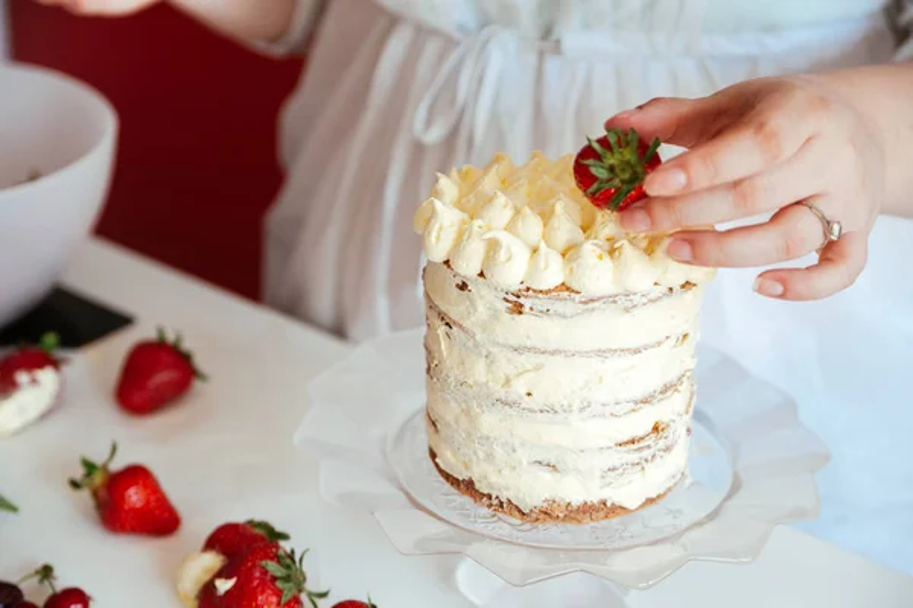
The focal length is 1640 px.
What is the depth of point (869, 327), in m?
0.873
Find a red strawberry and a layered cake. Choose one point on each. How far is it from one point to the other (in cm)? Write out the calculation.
Red strawberry: pixel (128, 499), depth: about 76.0 cm
Layered cake: pixel (553, 345), depth: about 68.2 cm
Difference in the image plane: about 20.6 cm
Depth difference = 76.0 - 68.2 = 7.8 cm
Distance = sqrt(difference in the image plane^2 + depth difference^2) = sqrt(20.6^2 + 7.8^2) = 22.0 cm
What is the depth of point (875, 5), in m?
0.861
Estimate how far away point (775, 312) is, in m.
0.886
